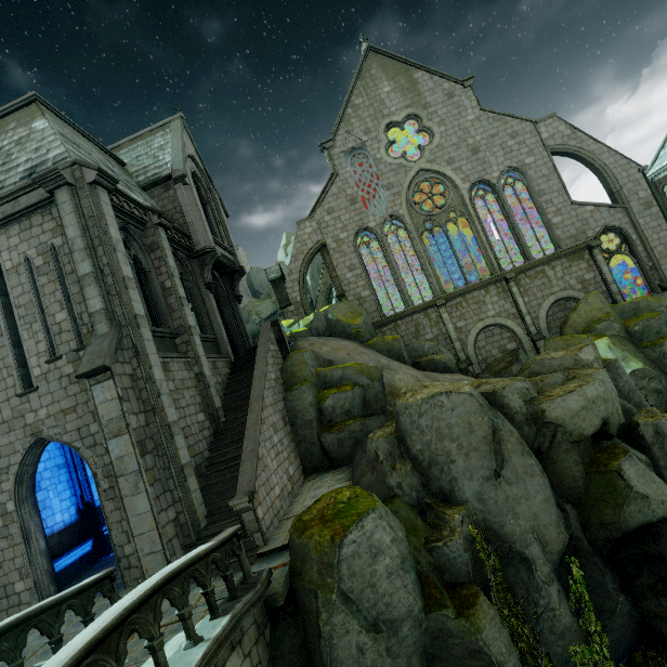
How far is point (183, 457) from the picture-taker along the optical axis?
398 inches

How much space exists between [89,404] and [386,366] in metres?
12.3

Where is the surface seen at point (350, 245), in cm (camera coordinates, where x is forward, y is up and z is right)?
(2571, 654, 122)

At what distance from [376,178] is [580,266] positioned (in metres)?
15.4

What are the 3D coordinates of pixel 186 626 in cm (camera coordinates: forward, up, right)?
(519, -441, -221)

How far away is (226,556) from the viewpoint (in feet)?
21.9

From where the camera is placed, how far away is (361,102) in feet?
86.6

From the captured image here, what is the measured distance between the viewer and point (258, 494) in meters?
9.63

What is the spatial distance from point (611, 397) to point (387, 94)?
83.4ft

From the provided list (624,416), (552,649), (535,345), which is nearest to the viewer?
(552,649)

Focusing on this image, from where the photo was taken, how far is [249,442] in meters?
10.8

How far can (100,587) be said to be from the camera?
7274 mm

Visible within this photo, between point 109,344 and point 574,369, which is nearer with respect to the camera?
point 109,344

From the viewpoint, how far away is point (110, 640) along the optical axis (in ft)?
13.2

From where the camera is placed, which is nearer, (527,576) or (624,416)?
(527,576)

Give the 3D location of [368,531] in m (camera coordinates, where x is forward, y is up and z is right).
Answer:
(7.23, -4.12, 0.73)

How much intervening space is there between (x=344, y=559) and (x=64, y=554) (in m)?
12.0

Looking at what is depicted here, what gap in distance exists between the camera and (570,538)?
9415 mm

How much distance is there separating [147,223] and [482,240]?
2104cm

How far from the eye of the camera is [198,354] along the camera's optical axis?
13.6 meters

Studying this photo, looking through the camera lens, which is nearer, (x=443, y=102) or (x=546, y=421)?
(x=546, y=421)

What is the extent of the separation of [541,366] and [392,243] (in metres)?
45.0

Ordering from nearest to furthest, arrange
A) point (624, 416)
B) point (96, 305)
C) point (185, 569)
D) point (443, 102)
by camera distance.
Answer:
point (185, 569) → point (96, 305) → point (624, 416) → point (443, 102)
